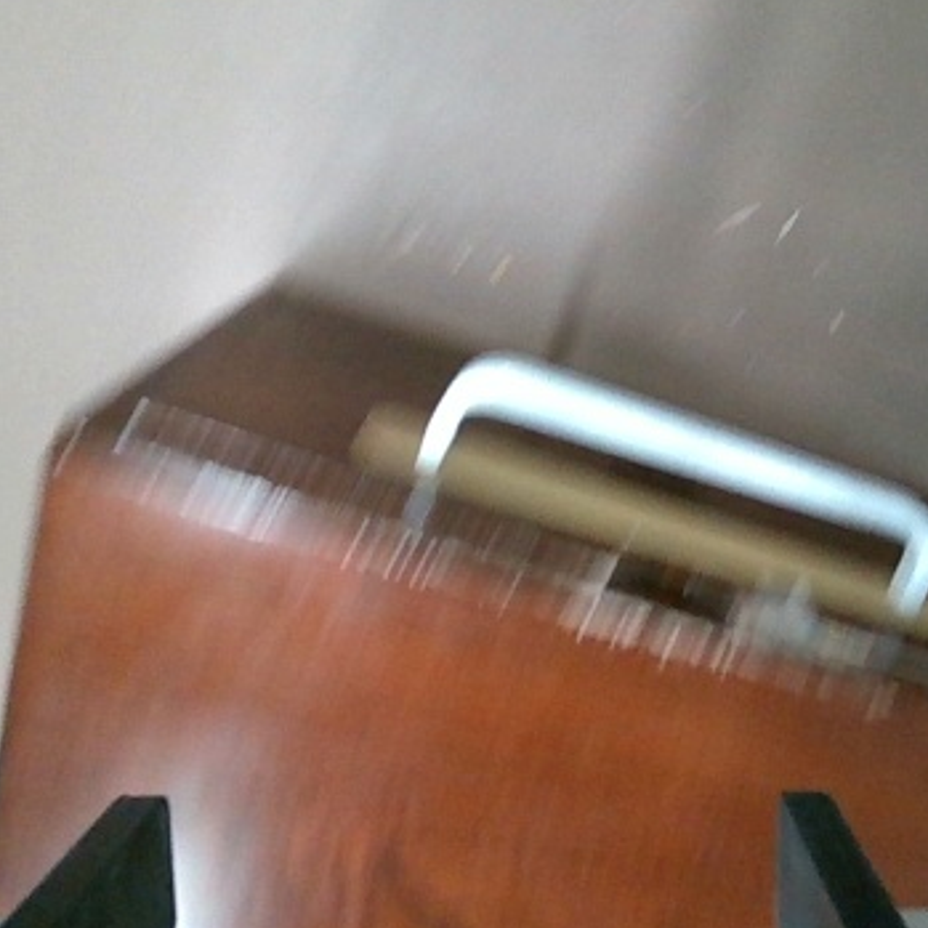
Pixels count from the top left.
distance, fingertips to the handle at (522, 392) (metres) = 0.176
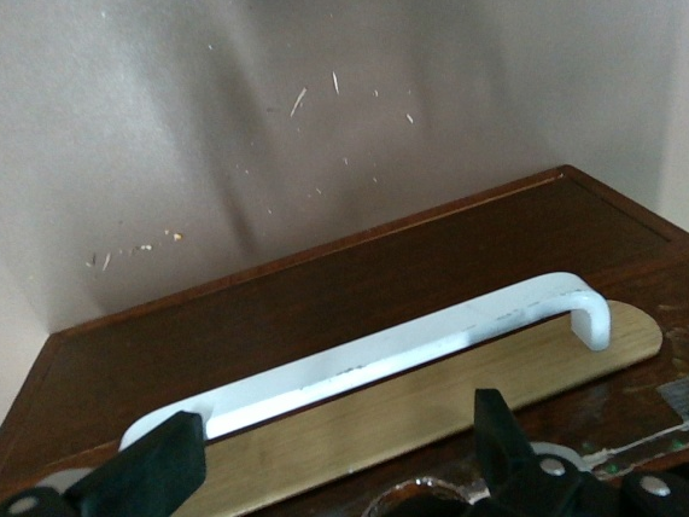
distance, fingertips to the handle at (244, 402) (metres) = 0.032
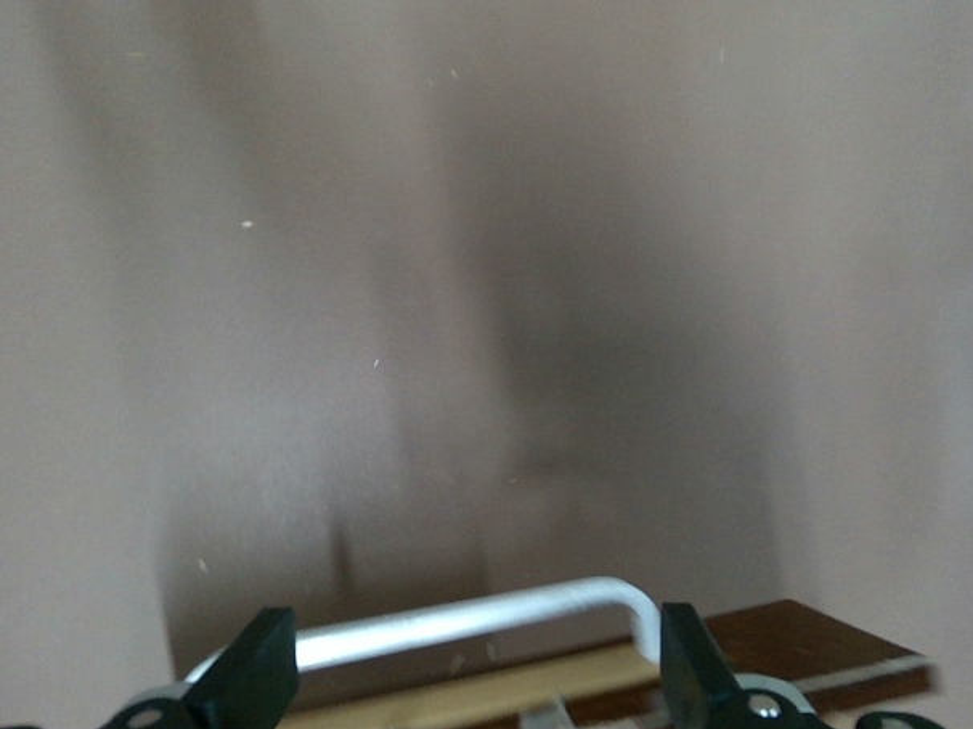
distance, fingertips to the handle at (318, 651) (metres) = 0.146
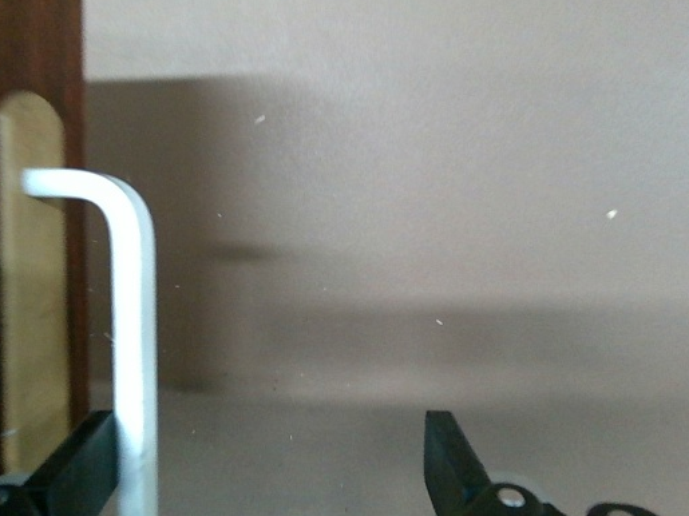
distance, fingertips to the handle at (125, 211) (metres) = 0.082
